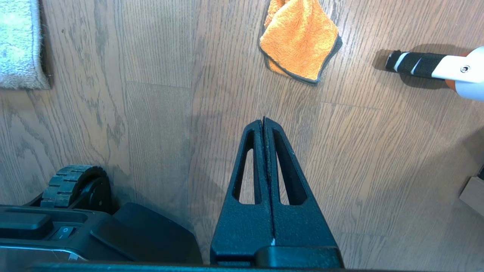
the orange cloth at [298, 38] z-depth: 39.2 cm
